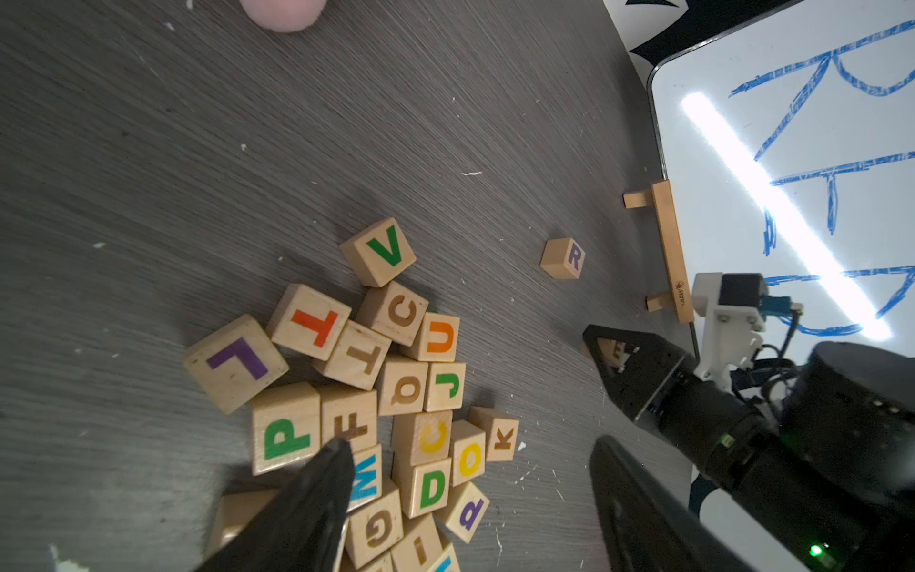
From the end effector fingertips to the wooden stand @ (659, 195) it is 438 mm.
